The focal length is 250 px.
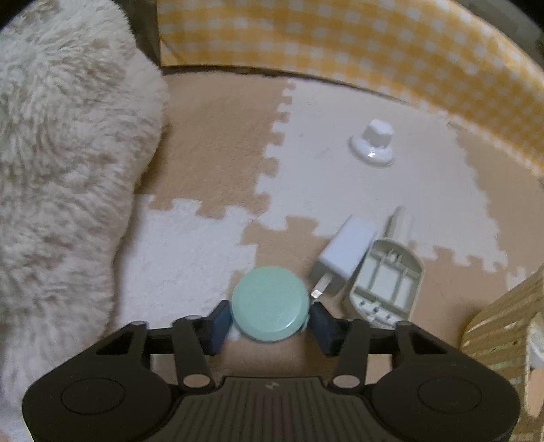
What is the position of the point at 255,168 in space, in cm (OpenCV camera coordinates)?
(-1.5, -7.6, 23.1)

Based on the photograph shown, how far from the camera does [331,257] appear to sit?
152 mm

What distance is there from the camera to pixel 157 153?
236mm

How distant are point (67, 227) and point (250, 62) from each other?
1.203 feet

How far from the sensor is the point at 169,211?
202 mm

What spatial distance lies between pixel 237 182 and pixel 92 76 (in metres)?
0.154

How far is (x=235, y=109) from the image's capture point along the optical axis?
282 mm

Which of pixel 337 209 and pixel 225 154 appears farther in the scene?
pixel 225 154

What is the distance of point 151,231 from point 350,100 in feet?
1.060

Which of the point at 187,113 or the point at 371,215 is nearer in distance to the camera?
the point at 371,215

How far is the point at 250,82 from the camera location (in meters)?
0.323

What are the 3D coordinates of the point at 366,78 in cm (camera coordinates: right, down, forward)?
(15.3, -27.1, 31.7)

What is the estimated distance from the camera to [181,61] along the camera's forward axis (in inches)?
12.51

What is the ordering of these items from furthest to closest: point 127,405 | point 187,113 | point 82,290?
point 187,113 > point 82,290 > point 127,405

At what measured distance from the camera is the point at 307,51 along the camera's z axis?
11.65 inches

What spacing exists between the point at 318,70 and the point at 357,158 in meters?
0.198

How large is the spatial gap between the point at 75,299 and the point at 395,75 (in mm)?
470

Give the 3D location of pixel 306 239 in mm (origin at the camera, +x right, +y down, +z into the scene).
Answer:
(28, -7, 198)

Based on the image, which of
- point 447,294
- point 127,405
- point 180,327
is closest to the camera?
point 127,405

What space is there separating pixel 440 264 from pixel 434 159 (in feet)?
0.528

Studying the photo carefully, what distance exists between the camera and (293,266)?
186mm

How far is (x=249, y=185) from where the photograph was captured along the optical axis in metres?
0.221

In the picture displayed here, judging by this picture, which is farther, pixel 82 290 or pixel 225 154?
pixel 225 154
